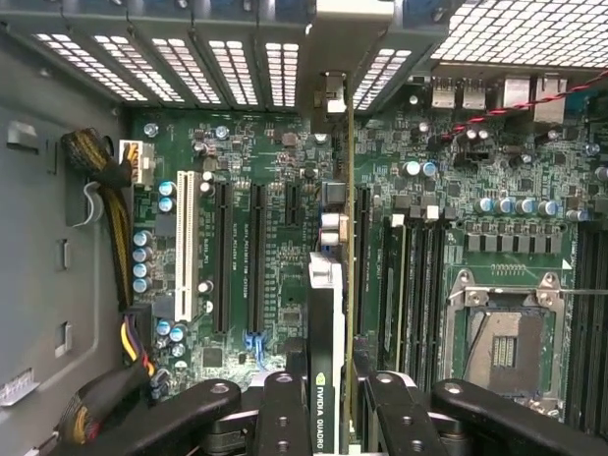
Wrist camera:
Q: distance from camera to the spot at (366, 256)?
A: 23 cm
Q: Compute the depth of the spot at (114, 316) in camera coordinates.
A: 23 cm
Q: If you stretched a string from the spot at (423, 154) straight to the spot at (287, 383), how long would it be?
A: 18 cm
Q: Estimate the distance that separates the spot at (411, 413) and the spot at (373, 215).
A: 16 cm
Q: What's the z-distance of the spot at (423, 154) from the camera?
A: 24 cm
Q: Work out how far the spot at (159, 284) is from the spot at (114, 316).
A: 3 cm
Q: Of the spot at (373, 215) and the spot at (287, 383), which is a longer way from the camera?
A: The spot at (373, 215)
